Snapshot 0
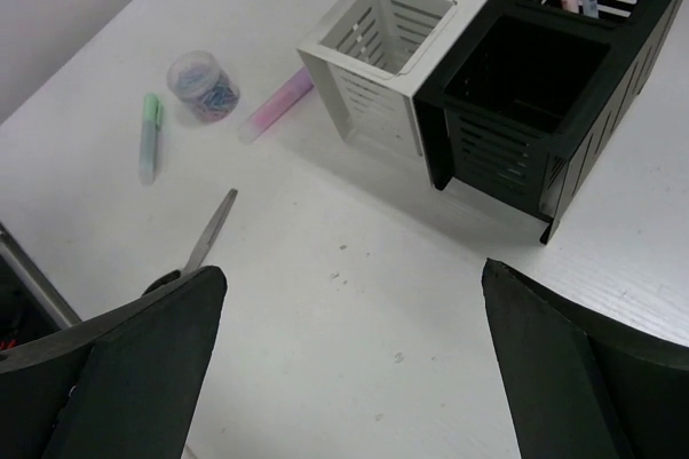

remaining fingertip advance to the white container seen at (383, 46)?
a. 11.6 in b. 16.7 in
a
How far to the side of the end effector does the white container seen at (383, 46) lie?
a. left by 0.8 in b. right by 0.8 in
b
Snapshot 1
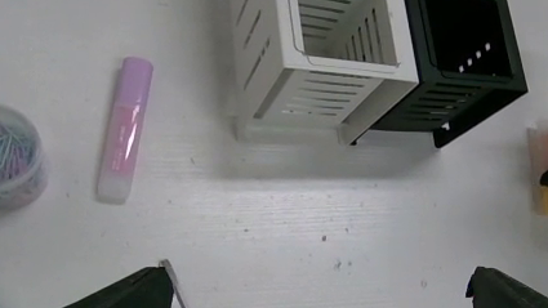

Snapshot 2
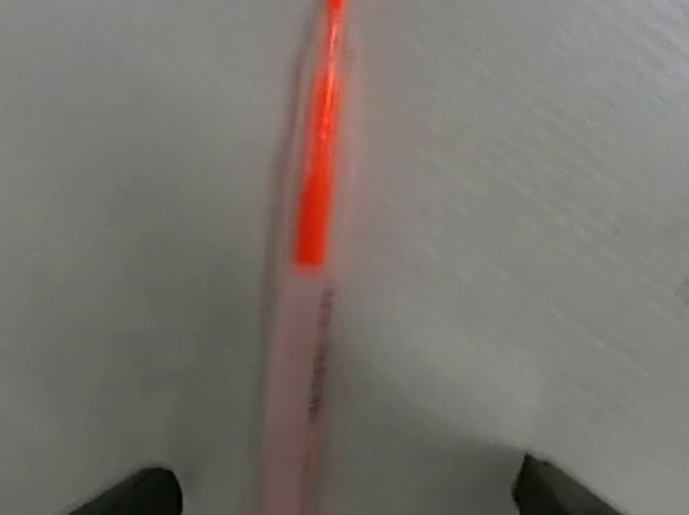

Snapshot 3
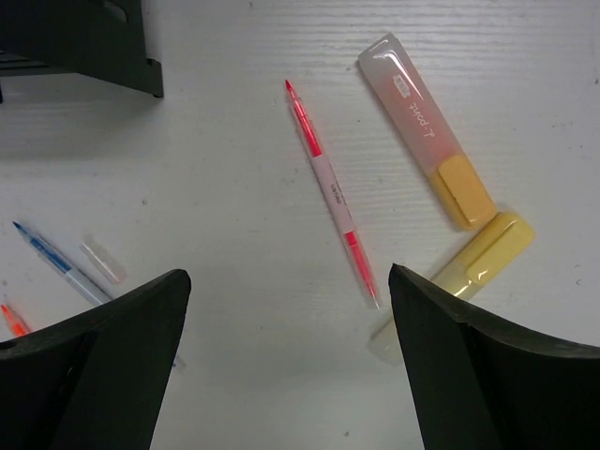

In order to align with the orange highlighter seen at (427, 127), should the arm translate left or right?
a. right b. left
a
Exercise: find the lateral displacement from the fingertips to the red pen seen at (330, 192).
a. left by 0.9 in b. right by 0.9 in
b
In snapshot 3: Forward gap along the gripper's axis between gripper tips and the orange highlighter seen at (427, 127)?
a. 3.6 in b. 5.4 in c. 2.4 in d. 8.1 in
a
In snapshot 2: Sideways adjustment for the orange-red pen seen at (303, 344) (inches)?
Left by 0.3 in
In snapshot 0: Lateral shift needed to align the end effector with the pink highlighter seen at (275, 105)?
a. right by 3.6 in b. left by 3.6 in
b
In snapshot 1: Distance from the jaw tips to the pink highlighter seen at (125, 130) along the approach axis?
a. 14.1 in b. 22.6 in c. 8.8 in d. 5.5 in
c
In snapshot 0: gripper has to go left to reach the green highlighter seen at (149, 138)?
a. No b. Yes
b
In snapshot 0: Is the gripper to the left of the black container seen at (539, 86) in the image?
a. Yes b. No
a
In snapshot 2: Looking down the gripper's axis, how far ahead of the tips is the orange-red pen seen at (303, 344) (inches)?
0.7 in
